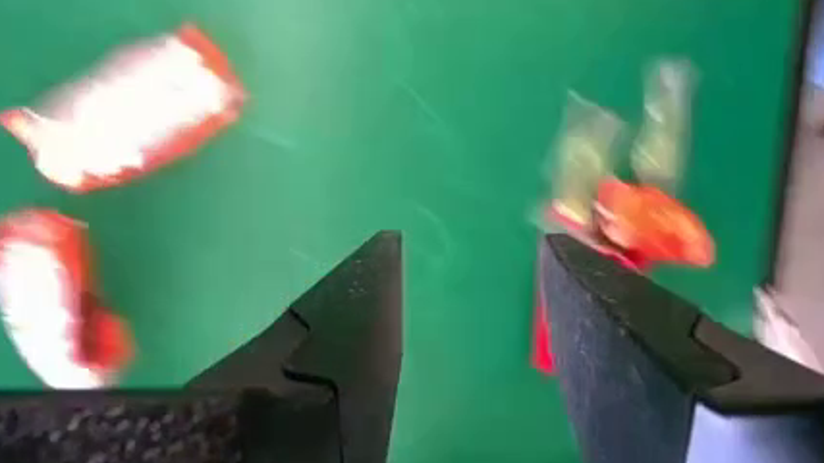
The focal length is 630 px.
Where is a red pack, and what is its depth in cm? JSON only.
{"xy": [132, 116], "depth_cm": 23.8}
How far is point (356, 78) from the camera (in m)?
0.288
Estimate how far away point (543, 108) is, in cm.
32.9
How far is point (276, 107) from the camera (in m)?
0.277
